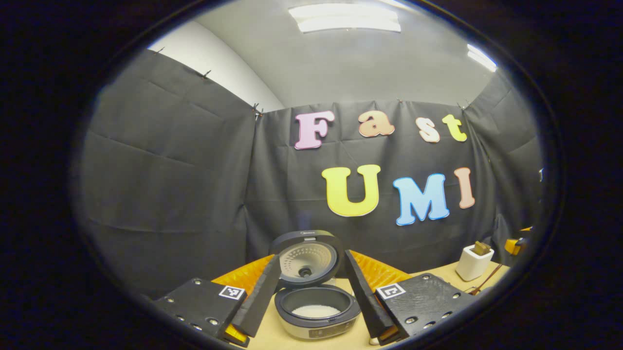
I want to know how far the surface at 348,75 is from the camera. Approximately 206.4 centimeters
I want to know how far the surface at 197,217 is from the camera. Approximately 67.3 centimeters
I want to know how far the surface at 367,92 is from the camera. Approximately 233.2 centimeters
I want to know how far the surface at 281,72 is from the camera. Approximately 215.9 centimeters
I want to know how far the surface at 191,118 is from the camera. Approximately 69.2 centimeters
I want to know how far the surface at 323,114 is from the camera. Approximately 117.3 centimeters
